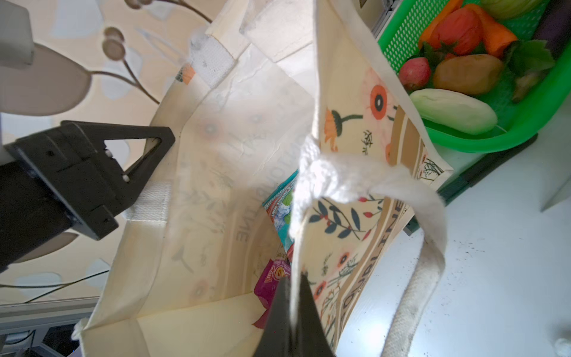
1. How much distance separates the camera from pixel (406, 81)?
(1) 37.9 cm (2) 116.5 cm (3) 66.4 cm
1
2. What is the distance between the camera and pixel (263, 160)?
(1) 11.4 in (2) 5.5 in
1
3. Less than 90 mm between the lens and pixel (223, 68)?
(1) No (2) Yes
1
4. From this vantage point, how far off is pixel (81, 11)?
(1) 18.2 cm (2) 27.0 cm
2
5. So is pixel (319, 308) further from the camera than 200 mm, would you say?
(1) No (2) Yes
1
